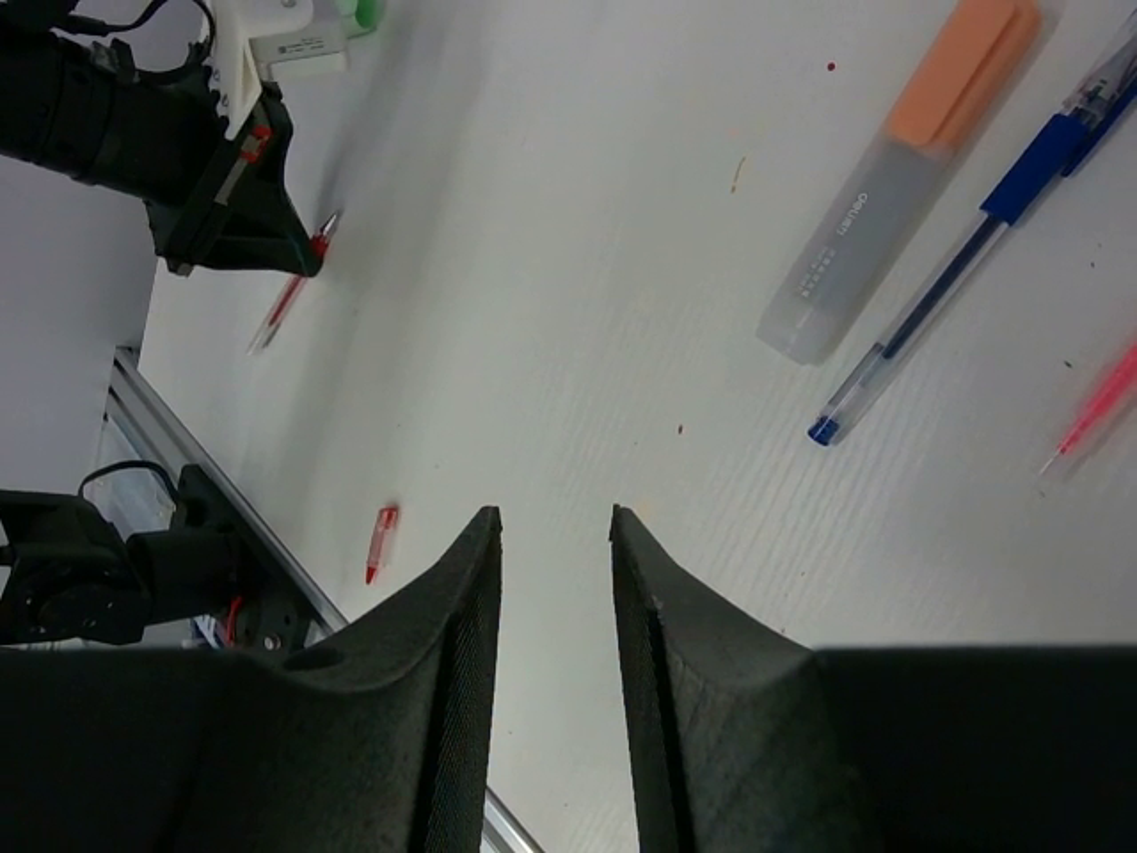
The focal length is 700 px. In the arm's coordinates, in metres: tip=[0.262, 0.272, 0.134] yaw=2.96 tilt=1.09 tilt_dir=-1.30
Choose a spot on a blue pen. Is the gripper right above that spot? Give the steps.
Blue pen: at (1072, 134)
Where the gripper would land: (785, 501)
Error right in the picture ~ 0.087 m
Error up in the picture ~ 0.101 m
Picture right, in the arm's axes = (cos(yaw), sin(yaw)) = (cos(2.96), sin(2.96)) = (-0.984, 0.181)
Picture up, in the arm's axes = (-sin(yaw), cos(yaw)) = (-0.181, -0.984)
Move = error right * picture right + error up * picture up = 0.087 * (-0.984, 0.181) + 0.101 * (-0.181, -0.984) = (-0.104, -0.084) m
Target = tip + move = (0.262, 0.272) + (-0.104, -0.084) = (0.158, 0.188) m
Distance to move = sqrt((-0.104)**2 + (-0.084)**2) = 0.134 m
Lined up (within 0.02 m)? 0.134 >= 0.02, so no
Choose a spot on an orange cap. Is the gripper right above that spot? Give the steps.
Orange cap: at (985, 39)
Where the gripper would land: (785, 501)
Error right in the picture ~ 0.070 m
Error up in the picture ~ 0.131 m
Picture right, in the arm's axes = (cos(yaw), sin(yaw)) = (cos(2.96), sin(2.96)) = (-0.984, 0.181)
Picture up, in the arm's axes = (-sin(yaw), cos(yaw)) = (-0.181, -0.984)
Move = error right * picture right + error up * picture up = 0.070 * (-0.984, 0.181) + 0.131 * (-0.181, -0.984) = (-0.093, -0.116) m
Target = tip + move = (0.262, 0.272) + (-0.093, -0.116) = (0.169, 0.156) m
Distance to move = sqrt((-0.093)**2 + (-0.116)**2) = 0.149 m
Lined up (within 0.02 m)? 0.149 >= 0.02, so no
